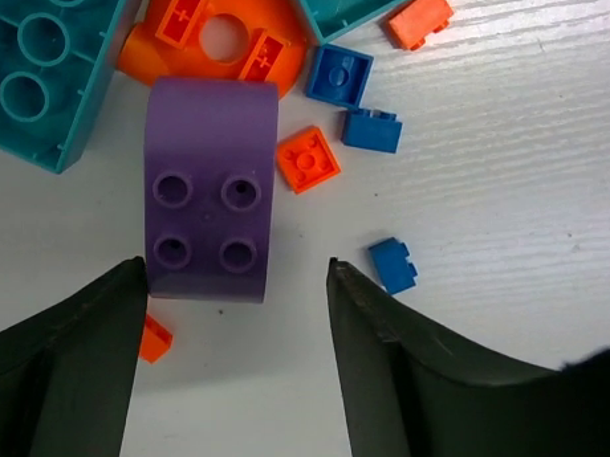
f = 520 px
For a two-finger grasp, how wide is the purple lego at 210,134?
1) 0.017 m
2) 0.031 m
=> 2)
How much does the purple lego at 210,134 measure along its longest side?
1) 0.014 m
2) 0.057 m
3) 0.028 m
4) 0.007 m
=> 2)
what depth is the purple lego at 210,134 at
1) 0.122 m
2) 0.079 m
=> 1)
